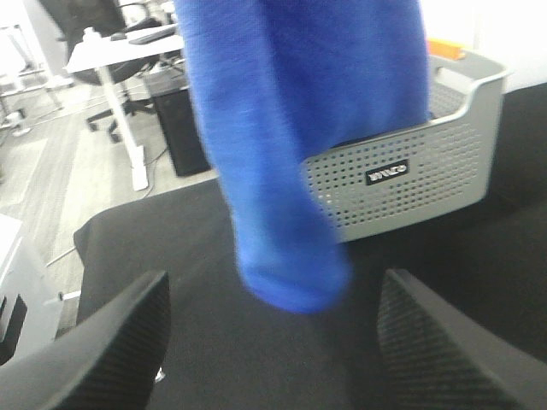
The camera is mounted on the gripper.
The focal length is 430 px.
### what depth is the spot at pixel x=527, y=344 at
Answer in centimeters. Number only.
37.5

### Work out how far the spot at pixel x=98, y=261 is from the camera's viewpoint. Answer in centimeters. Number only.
56.1

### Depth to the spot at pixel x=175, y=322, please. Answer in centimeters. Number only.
46.0

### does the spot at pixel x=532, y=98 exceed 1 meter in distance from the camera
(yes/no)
no

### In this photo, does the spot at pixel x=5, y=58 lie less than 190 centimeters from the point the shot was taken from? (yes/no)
no

